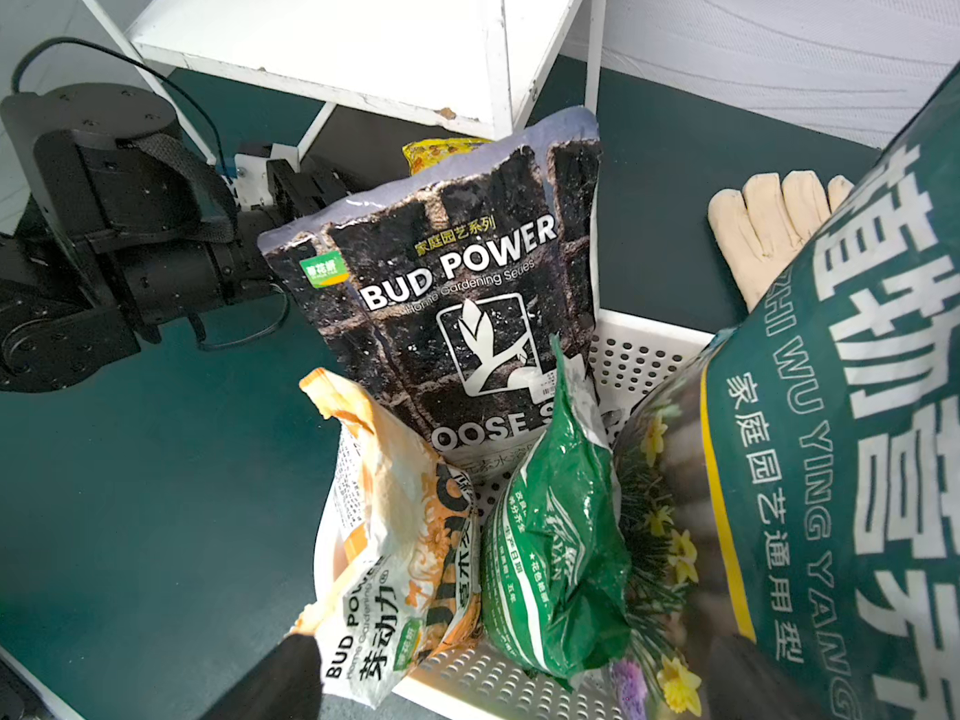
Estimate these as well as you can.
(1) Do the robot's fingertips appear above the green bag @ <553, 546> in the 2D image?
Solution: No.
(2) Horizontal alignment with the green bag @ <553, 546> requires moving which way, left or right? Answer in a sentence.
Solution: Compared with the jaws, the green bag @ <553, 546> is off to the right.
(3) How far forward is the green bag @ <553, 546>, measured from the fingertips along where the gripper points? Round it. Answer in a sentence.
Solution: Looking down the gripper's axis, the fingertips are behind the green bag @ <553, 546> by 0.08 m.
